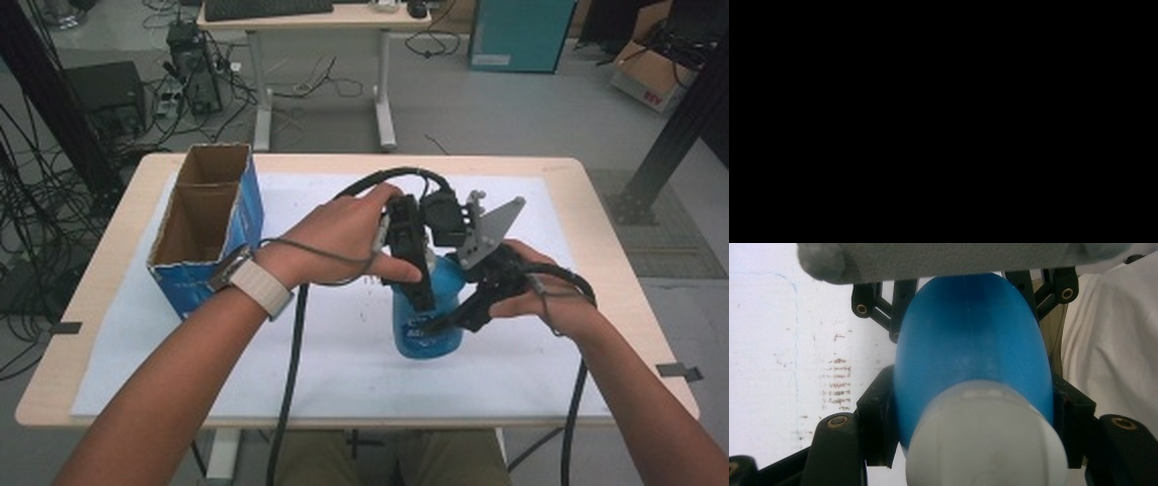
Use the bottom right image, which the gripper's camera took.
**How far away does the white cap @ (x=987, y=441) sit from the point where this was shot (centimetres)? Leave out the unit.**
5.2

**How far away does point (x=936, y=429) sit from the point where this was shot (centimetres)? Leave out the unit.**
5.3

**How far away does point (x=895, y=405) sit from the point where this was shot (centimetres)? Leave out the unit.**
8.1

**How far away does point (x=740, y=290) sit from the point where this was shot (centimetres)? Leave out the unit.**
30.4

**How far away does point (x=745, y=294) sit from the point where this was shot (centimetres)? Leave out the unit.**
30.4

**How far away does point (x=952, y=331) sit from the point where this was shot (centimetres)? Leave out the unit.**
7.0

